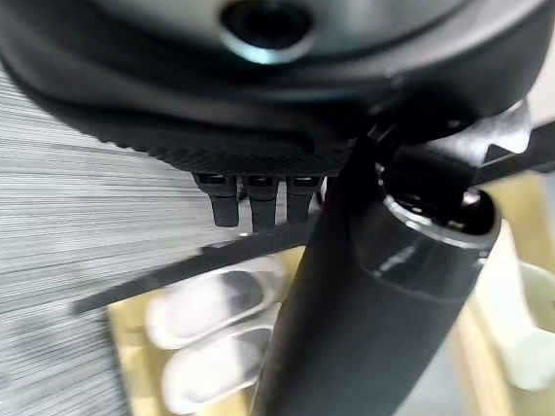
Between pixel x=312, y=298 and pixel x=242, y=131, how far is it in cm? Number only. 4.2
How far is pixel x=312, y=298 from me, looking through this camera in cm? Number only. 6.9
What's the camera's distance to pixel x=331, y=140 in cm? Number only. 6.5
